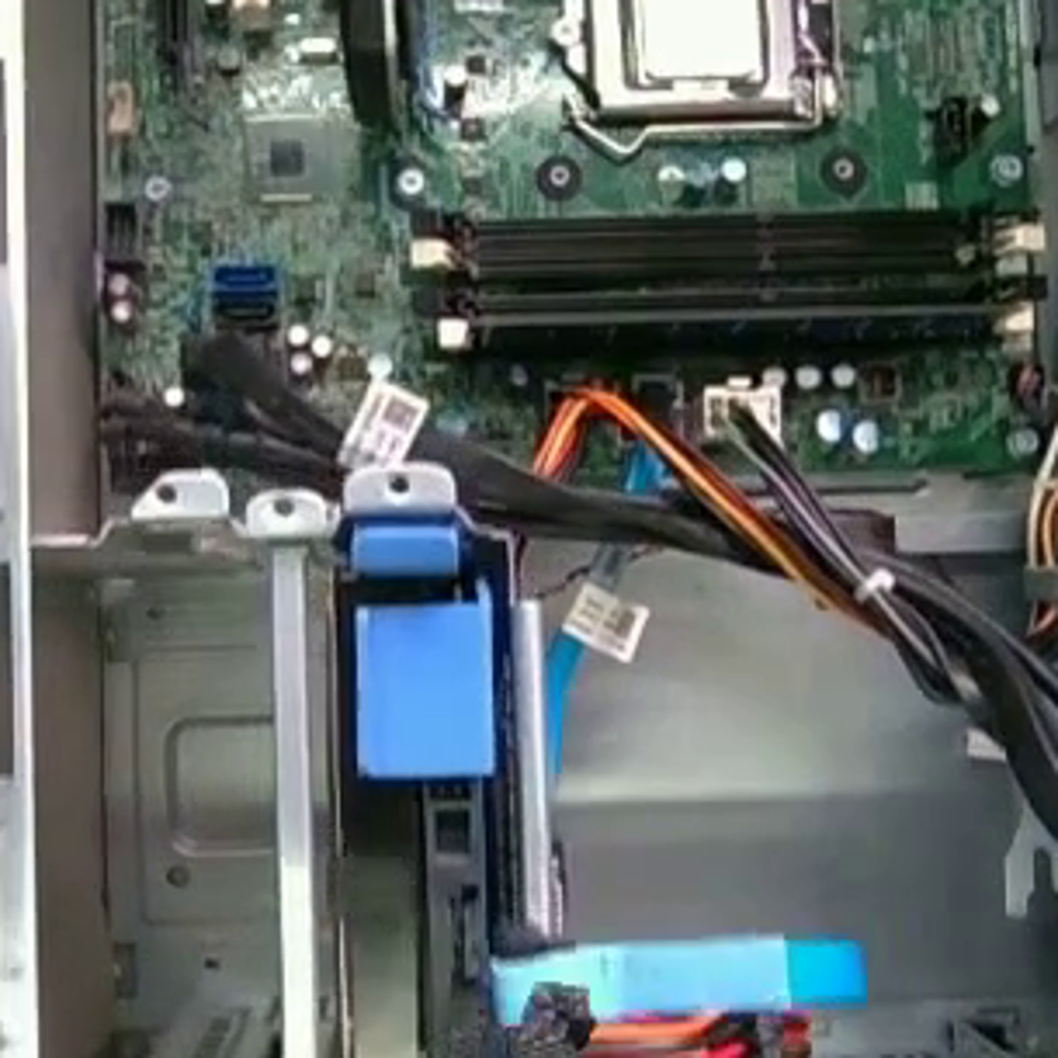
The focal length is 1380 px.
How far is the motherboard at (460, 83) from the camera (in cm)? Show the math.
Physical size: about 24.3 cm
Opposite edges: (105, 83), (1025, 83)
Apparent size = 1025 - 105 = 920 px
Depth = focal length * physical size / apparent size = 1380 * 24.3 / 920 = 36.5 cm
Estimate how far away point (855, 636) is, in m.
0.369
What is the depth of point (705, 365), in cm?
35.6
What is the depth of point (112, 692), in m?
0.362
